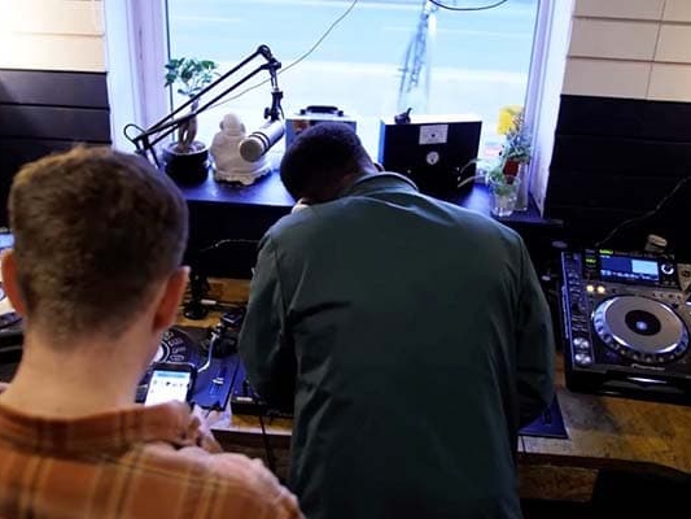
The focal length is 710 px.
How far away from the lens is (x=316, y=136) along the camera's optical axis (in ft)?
4.75

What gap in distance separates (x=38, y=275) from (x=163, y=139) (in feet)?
5.08

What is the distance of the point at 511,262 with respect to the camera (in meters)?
1.26

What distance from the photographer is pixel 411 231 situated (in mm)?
1220

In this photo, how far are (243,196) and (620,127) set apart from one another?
1.01 metres

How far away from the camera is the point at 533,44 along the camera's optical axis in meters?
2.08

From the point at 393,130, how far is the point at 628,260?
0.69 meters

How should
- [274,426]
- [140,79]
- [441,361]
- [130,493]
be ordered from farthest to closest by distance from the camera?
[140,79]
[274,426]
[441,361]
[130,493]

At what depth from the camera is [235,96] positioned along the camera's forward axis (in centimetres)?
219

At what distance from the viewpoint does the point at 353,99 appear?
2.22 m

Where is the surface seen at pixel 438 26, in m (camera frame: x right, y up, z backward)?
(0.27, 0.69, -2.11)

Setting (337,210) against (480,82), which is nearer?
(337,210)

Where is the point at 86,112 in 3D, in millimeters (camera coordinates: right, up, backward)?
(-711, 404, -1906)

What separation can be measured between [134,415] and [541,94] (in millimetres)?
1702

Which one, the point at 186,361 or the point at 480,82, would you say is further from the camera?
the point at 480,82

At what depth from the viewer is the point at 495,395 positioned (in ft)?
4.03

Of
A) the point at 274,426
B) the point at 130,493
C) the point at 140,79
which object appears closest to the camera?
the point at 130,493

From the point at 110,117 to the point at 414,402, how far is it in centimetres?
124

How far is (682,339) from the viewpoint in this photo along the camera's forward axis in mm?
1684

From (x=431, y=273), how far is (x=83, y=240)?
65 cm

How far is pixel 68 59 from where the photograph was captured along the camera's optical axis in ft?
6.05

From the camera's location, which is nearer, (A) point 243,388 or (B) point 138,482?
(B) point 138,482

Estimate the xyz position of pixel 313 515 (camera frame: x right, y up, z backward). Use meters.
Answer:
(-0.06, -0.45, -1.25)
